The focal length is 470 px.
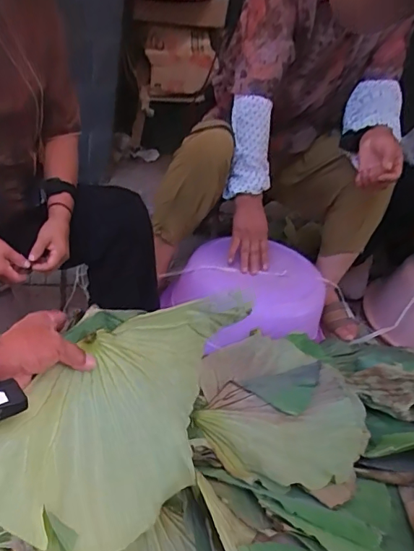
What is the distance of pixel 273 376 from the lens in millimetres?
1155

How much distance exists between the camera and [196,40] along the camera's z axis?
2260 mm

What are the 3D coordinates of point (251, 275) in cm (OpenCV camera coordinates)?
(10.6, 2.3, 135.9)

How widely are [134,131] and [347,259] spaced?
1.165 metres

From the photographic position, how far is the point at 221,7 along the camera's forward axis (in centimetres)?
227.1

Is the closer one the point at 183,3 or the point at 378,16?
the point at 378,16

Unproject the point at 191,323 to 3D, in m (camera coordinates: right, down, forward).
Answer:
(-0.026, 0.077, 0.711)

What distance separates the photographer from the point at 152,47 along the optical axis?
2239 mm

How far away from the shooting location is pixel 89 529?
1.670ft

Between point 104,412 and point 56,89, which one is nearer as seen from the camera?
point 104,412

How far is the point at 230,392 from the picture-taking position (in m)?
1.126

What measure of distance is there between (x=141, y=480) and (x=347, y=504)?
17.30 inches

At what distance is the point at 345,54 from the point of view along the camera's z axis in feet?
4.889

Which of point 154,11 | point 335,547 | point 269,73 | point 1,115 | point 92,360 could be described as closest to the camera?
point 92,360

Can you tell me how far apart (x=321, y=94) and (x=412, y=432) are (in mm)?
909

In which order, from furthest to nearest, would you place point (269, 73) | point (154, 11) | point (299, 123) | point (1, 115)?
1. point (154, 11)
2. point (299, 123)
3. point (269, 73)
4. point (1, 115)

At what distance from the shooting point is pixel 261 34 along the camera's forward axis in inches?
55.74

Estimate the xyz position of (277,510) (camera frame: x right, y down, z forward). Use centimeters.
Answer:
(12.4, 40.3, 77.2)

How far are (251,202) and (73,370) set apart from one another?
0.936m

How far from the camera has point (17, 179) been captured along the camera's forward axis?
106.1 cm

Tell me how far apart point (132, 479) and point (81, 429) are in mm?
106

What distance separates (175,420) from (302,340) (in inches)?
24.35
